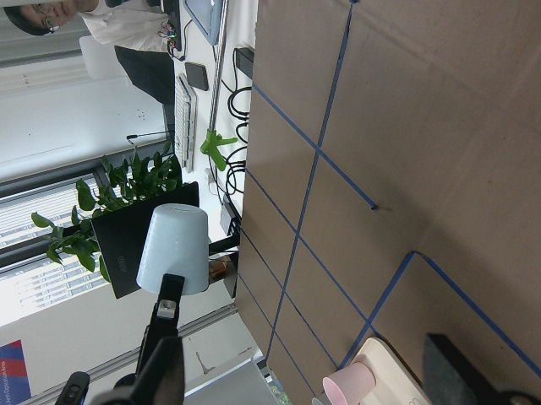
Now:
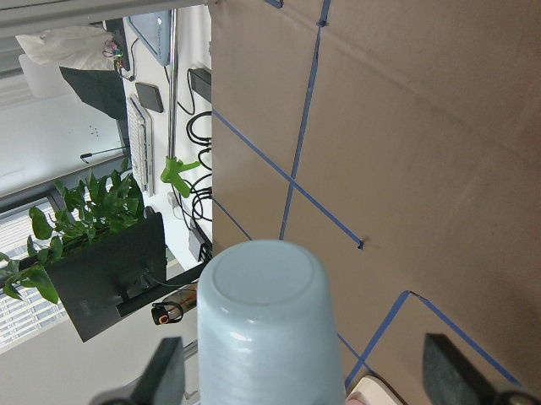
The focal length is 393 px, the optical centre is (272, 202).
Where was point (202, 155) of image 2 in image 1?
[240, 129]
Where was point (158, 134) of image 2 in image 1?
[201, 112]
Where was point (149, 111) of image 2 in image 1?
[195, 90]
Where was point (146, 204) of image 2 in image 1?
[184, 181]
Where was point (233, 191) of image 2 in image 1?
[265, 161]
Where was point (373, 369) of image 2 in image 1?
[378, 330]
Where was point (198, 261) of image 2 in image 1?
[227, 234]
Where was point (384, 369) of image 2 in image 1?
[388, 330]
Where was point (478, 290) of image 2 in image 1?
[474, 246]
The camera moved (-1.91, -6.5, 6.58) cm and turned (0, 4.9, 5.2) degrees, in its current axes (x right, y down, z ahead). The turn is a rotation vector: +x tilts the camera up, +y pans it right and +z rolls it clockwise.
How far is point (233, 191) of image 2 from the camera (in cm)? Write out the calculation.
In image 1: (265, 161)
Lens distortion: small
With the camera's turn undone = (265, 161) rotated by (0, -4.9, -5.2) degrees = (228, 163)
Disparity in y = 163 - 191 = -28 px
Pixels from centre = 163 - 202 = -39 px
Depth = (focal length * move down - pixels from centre * move ahead) / disparity = (393 * (-6.5) - (-39) * 6.58) / (-28) = (-2554.5 - (-256.62)) / (-28) = -2297.88 / (-28) = 82.1 cm
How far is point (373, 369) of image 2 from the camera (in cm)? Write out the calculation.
In image 1: (378, 330)
Lens distortion: small
With the camera's turn undone = (378, 330) rotated by (0, -4.9, -5.2) degrees = (354, 319)
Disparity in y = 319 - 369 = -50 px
Pixels from centre = 319 - 202 = 117 px
Depth = (focal length * move down - pixels from centre * move ahead) / disparity = (393 * (-6.5) - 117 * 6.58) / (-50) = (-2554.5 - 769.86) / (-50) = -3324.36 / (-50) = 66.5 cm
